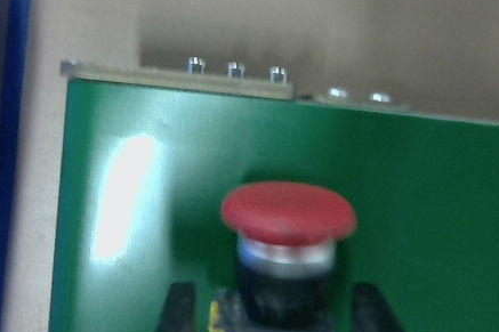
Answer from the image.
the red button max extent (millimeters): 43
